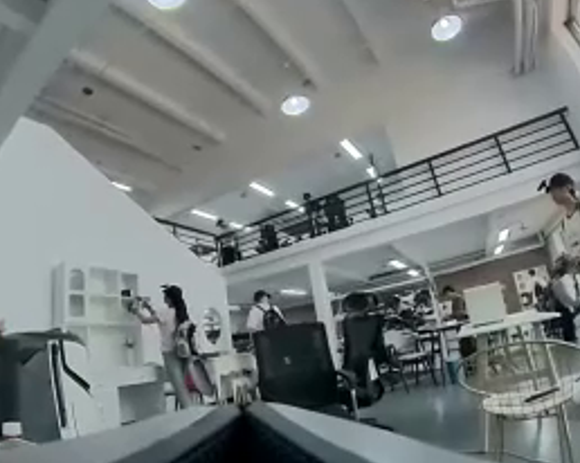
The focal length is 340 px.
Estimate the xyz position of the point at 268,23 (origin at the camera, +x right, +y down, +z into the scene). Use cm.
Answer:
(-27.2, -330.5, 492.3)

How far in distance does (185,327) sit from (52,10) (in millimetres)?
2856

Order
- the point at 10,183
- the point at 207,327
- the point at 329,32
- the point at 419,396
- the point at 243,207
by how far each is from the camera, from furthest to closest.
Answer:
the point at 243,207 > the point at 329,32 > the point at 207,327 > the point at 419,396 > the point at 10,183

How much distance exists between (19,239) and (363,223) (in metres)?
4.941

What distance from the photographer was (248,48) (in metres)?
5.496

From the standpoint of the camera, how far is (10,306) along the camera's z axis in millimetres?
2342

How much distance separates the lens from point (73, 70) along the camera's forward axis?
4698 millimetres

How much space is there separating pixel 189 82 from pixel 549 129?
6176 millimetres

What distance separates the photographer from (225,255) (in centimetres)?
752.8

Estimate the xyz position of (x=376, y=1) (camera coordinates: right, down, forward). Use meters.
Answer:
(1.450, -3.636, 4.810)

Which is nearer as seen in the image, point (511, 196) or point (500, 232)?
point (511, 196)

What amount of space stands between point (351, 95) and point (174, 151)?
409.6cm

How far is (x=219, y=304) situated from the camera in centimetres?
507.3

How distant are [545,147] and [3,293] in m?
7.091

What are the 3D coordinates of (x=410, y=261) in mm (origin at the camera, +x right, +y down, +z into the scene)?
(2619, 648, 7273)

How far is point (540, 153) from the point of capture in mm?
4745

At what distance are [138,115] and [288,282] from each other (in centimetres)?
463.9

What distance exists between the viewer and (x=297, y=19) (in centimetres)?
509.1

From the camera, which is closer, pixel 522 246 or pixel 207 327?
pixel 207 327

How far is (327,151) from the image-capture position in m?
6.911

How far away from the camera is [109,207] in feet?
12.275

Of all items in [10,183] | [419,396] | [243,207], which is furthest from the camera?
[243,207]

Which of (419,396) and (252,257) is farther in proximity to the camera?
(252,257)
